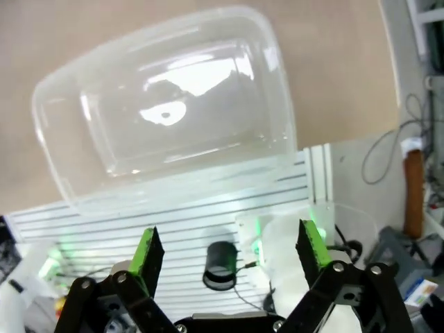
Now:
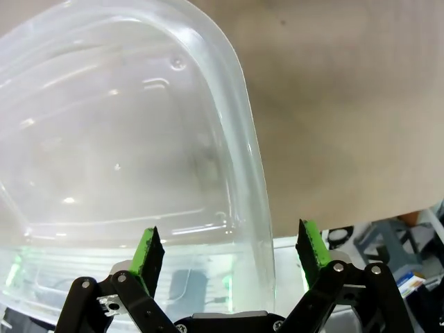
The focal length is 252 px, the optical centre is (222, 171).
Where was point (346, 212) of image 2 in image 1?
[329, 131]
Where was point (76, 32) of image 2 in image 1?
[190, 33]
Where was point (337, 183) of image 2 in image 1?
[319, 110]
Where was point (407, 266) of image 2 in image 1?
[417, 271]
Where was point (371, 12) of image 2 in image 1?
[318, 25]
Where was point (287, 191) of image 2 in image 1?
[293, 114]
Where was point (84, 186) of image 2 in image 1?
[177, 119]
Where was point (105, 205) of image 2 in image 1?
[189, 131]
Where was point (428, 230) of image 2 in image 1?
[435, 243]
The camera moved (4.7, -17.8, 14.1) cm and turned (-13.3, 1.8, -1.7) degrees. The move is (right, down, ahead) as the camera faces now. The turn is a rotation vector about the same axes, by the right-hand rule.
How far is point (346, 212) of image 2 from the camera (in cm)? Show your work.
In image 1: (329, 131)
Lens distortion: too large to triangulate
Depth by eye: about 20.6 cm
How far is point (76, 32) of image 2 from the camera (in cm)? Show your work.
In image 1: (190, 33)
Lens distortion: too large to triangulate
Depth by eye: about 12.8 cm
